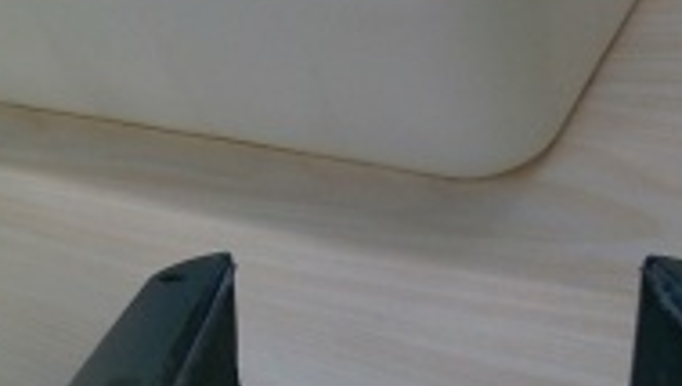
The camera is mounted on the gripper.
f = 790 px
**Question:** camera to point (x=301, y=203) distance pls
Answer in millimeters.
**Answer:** 238 millimeters.

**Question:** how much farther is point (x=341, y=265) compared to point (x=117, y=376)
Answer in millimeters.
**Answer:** 140 millimeters.

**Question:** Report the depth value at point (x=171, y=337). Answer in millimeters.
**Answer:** 81 millimeters.

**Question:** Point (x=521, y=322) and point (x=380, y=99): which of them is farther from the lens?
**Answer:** Point (x=380, y=99).

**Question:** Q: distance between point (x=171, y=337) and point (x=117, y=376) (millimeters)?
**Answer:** 9 millimeters.

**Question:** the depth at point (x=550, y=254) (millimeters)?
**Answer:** 195 millimeters.

